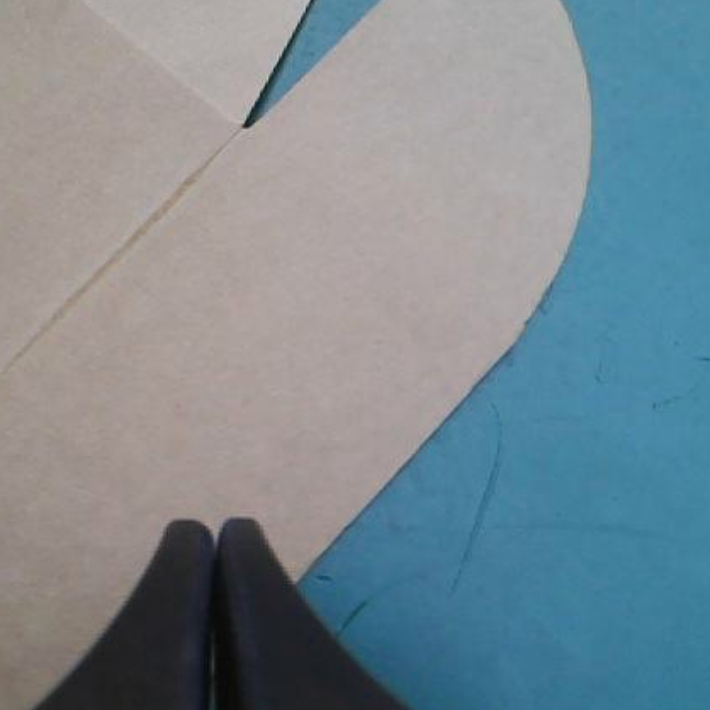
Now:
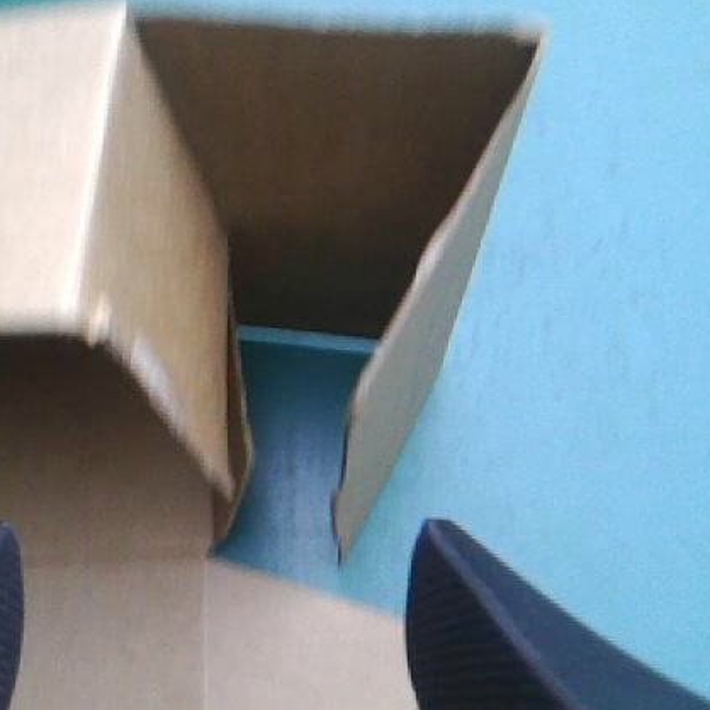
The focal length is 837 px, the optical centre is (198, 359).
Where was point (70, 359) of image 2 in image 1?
out of view
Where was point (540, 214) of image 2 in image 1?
out of view
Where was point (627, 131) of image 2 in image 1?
out of view
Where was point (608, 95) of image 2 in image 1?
out of view
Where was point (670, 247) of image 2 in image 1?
out of view
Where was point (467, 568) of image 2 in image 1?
on the gripper
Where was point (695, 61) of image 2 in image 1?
out of view
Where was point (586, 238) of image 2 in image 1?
out of view
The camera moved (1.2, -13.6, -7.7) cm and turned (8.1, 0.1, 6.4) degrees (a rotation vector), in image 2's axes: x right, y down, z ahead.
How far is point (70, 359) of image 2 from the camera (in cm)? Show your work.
Same point in image 1: out of view, so can't triangulate
Estimated depth ≈ 39.3 cm
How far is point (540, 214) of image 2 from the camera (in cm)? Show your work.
Same point in image 1: out of view, so can't triangulate
Estimated depth ≈ 39.3 cm
